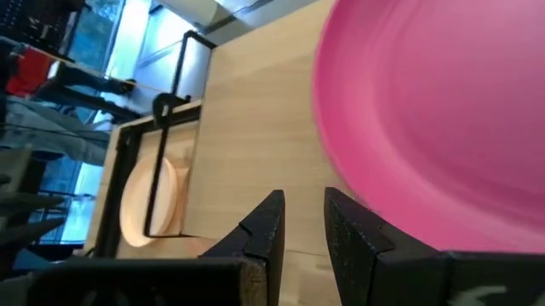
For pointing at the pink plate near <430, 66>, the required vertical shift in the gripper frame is up.
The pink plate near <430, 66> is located 0.099 meters from the end effector's fingertips.
